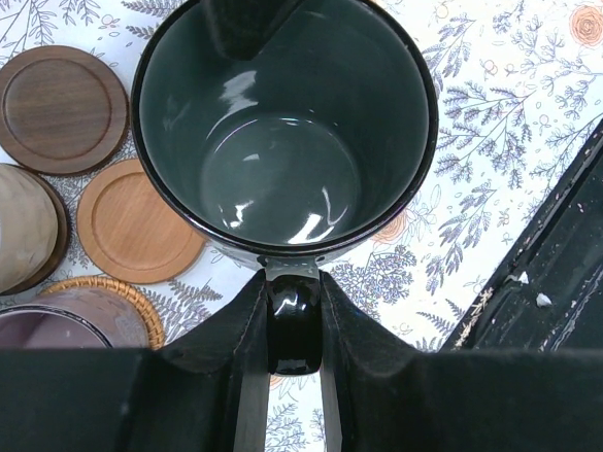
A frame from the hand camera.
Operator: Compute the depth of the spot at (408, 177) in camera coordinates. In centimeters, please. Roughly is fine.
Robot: 12
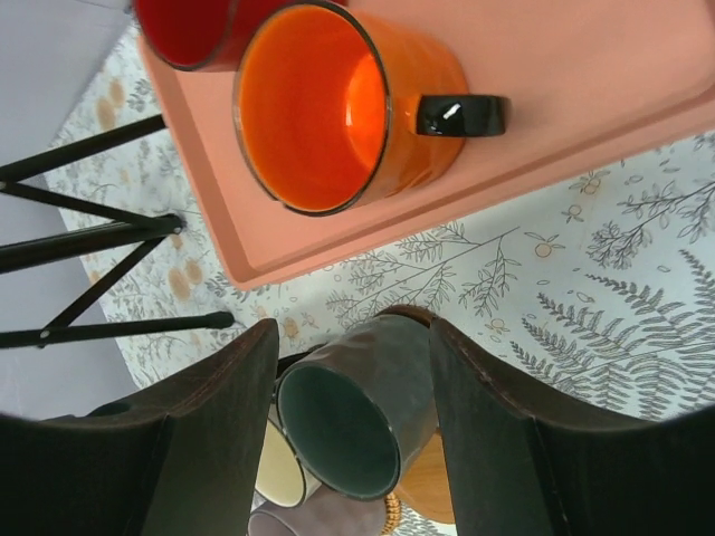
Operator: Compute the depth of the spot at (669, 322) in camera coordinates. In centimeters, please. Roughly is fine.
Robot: 22
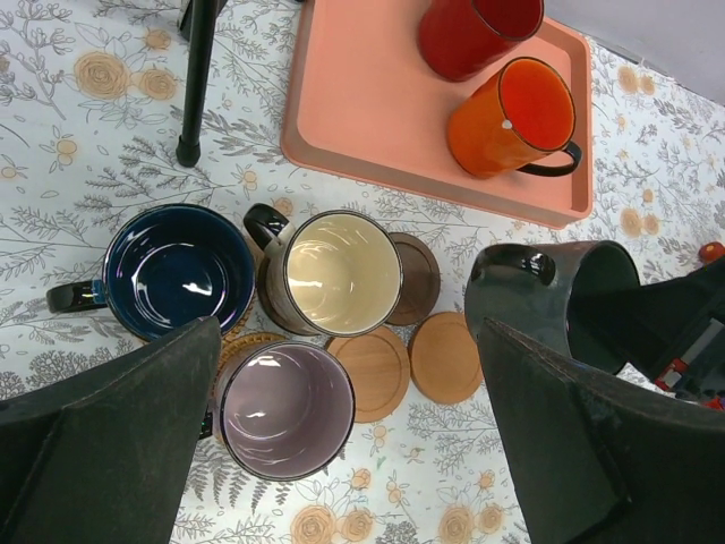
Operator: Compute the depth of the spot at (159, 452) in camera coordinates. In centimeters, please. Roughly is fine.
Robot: 10
